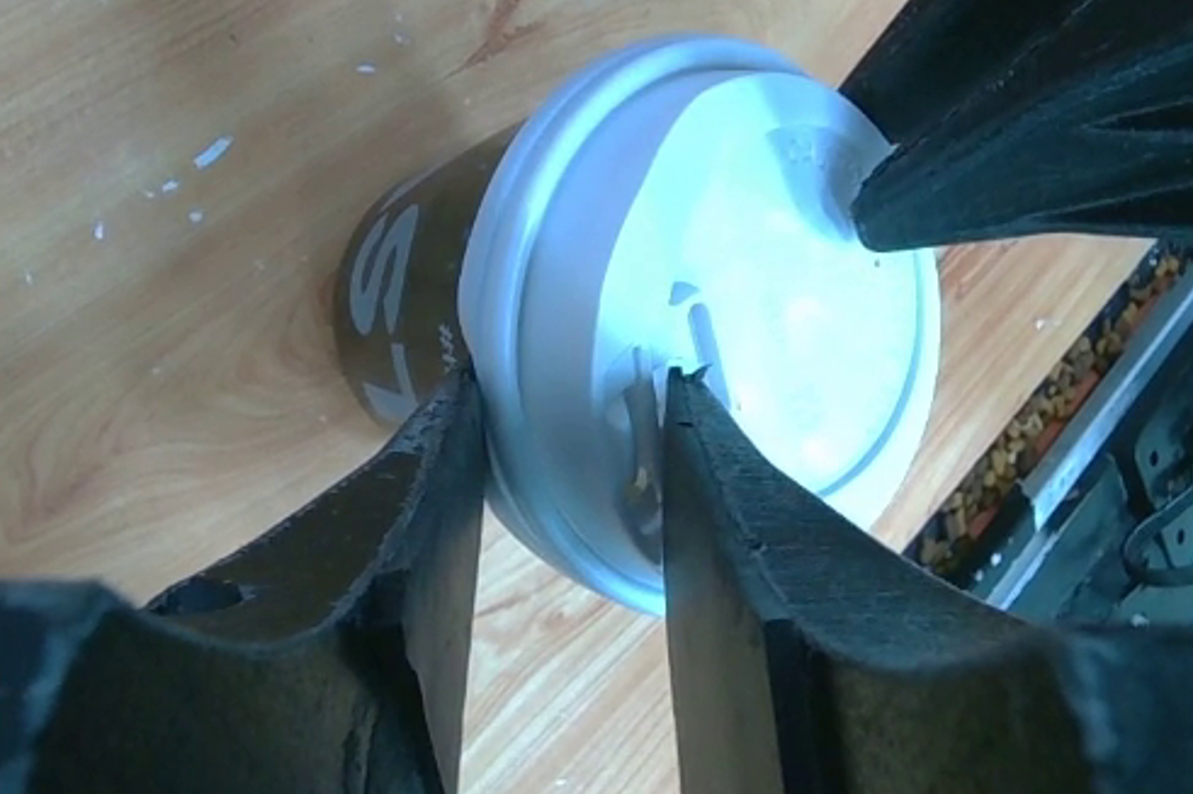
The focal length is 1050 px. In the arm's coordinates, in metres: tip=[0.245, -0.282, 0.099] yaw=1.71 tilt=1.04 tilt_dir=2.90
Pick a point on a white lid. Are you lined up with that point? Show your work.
White lid: at (662, 256)
Where the gripper would land, going straight down: (379, 368)
Gap right in the picture ≈ 0.003 m
Gap up in the picture ≈ 0.019 m
Picture right, in the arm's axes = (cos(yaw), sin(yaw)) = (cos(1.71), sin(1.71)) = (-0.139, 0.990)
Picture up, in the arm's axes = (-sin(yaw), cos(yaw)) = (-0.990, -0.139)
Move = gap right × picture right + gap up × picture up = 0.003 × (-0.139, 0.990) + 0.019 × (-0.990, -0.139) = (-0.019, 0.000) m
Goal = tip + move = (0.245, -0.282) + (-0.019, 0.000) = (0.226, -0.282) m
Distance to move = √((-0.019)² + 0.000²) = 0.019 m
Lined up (within 0.02 m)? 0.019 < 0.02, so yes
